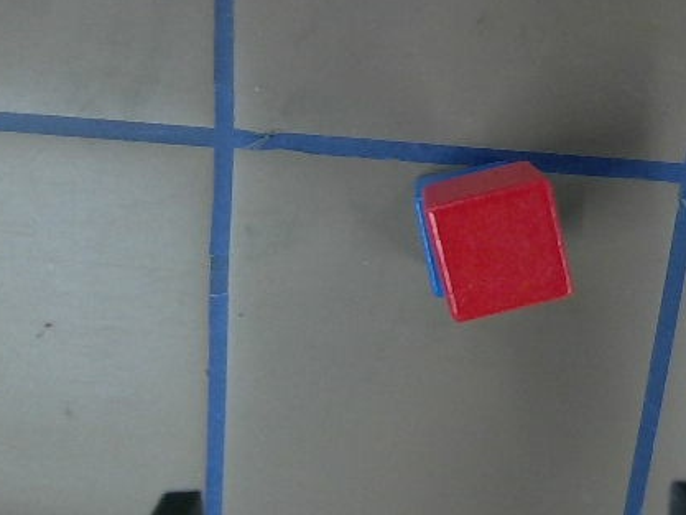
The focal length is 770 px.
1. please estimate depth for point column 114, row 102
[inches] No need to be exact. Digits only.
15
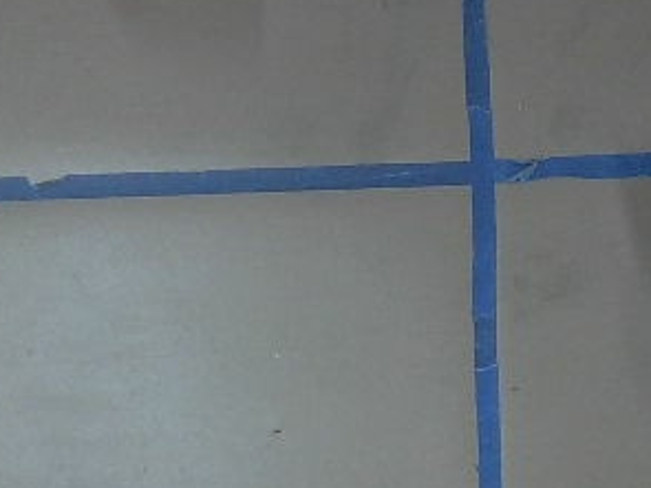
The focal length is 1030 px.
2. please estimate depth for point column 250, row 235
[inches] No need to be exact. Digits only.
18
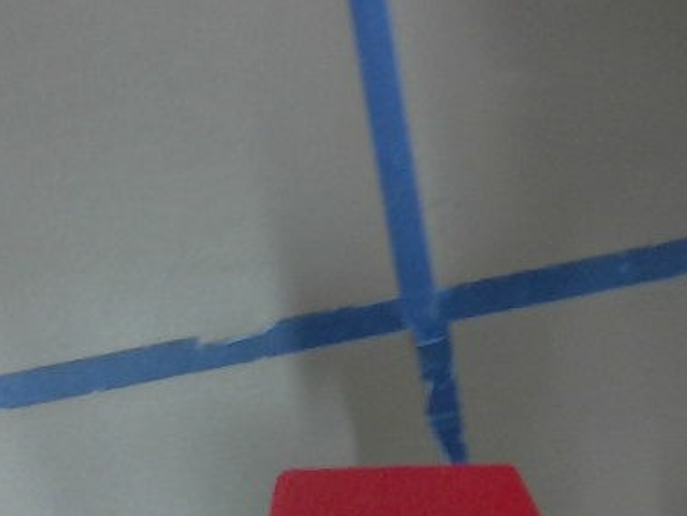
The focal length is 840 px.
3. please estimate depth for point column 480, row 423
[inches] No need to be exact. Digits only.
10
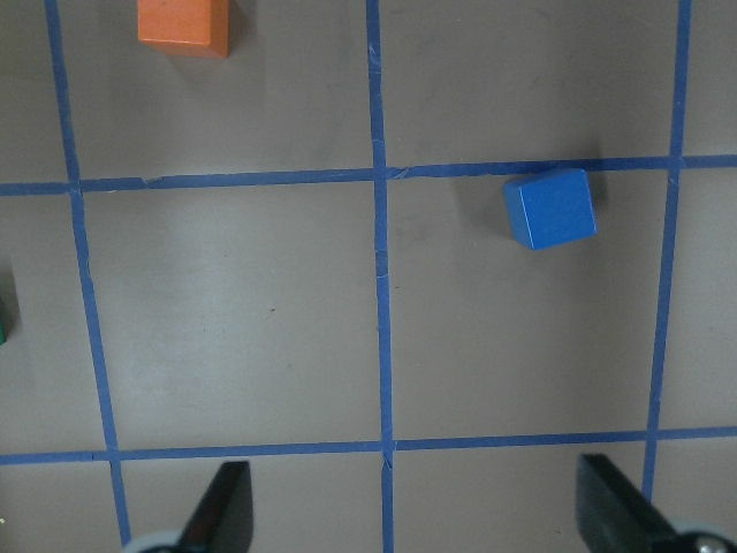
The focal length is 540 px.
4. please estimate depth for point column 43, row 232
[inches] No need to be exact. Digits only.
17
